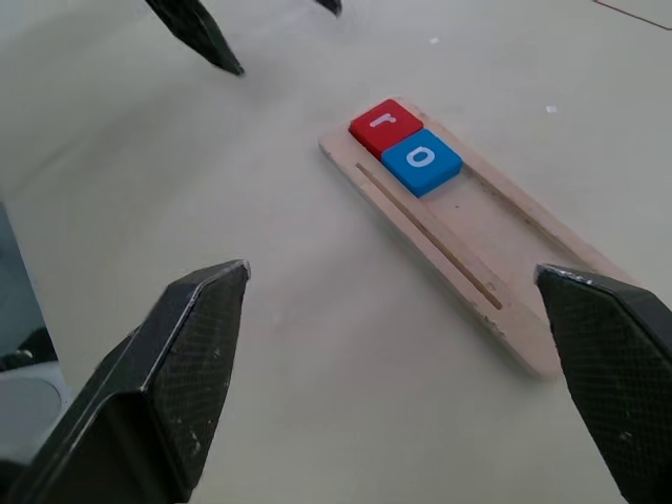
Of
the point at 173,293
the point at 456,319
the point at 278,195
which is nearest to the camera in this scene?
the point at 173,293

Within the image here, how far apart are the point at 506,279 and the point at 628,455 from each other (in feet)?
0.41

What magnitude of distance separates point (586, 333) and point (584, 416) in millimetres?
16

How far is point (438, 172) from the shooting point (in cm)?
21.2

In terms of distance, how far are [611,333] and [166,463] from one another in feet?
0.25

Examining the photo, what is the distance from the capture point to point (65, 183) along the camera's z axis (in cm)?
26.4

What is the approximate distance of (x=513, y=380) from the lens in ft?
0.53

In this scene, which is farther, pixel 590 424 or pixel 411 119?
pixel 411 119

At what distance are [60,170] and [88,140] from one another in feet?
0.09

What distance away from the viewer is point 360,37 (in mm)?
289

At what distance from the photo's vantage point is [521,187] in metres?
0.21

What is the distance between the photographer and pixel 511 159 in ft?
0.72

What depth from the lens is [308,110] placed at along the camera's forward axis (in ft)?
0.86

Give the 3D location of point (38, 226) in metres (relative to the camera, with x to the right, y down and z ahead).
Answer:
(-0.179, -0.015, 0.250)

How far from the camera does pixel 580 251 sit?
0.19 metres

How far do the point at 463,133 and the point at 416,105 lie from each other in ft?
0.12

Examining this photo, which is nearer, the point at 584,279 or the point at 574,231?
the point at 584,279

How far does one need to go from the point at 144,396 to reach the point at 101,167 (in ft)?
0.83

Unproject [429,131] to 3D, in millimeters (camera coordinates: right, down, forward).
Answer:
(55, -66, 228)

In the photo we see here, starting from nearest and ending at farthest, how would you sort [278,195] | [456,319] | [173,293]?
1. [173,293]
2. [456,319]
3. [278,195]

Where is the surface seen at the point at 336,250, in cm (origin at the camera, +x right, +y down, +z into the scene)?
(0.3, 0.0, 20.9)

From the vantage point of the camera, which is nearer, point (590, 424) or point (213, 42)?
point (590, 424)

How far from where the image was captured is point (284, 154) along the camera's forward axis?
9.78 inches
